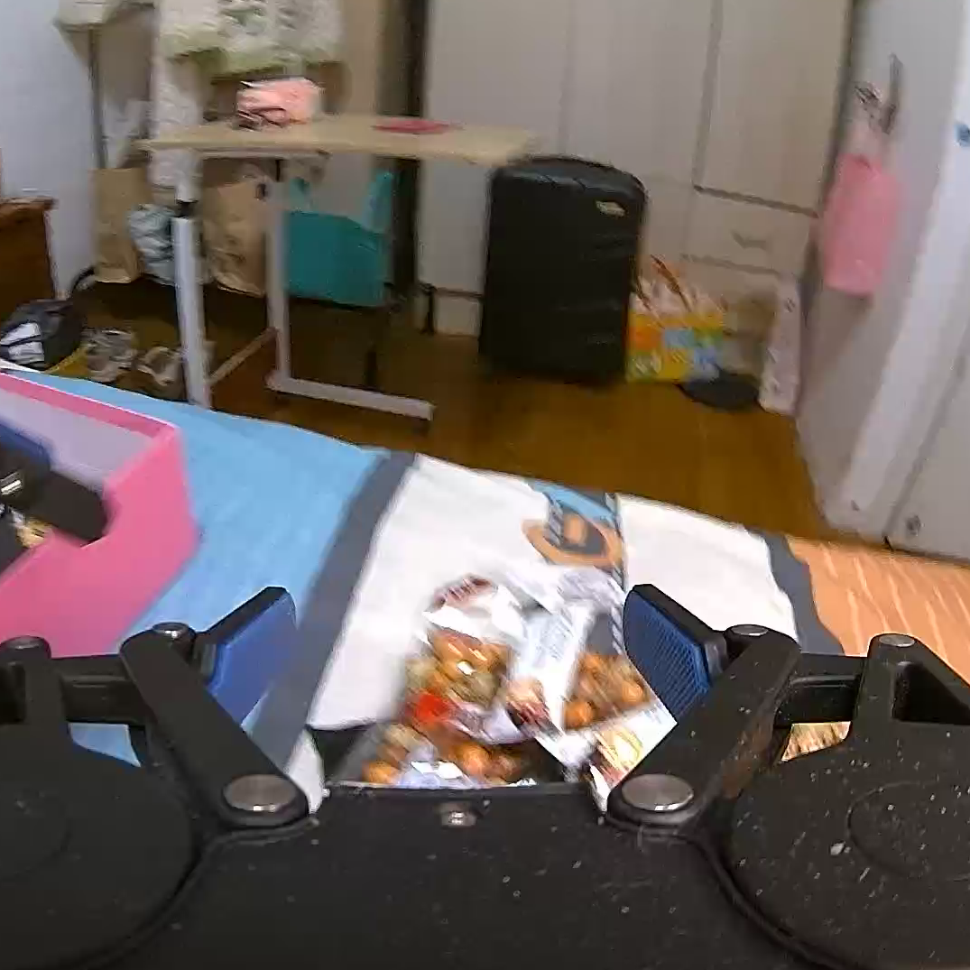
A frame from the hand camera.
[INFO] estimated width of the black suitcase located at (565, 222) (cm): 34.2
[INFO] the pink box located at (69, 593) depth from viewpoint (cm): 33.8
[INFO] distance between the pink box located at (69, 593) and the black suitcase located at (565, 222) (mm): 1334
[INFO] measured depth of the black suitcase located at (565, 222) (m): 1.439
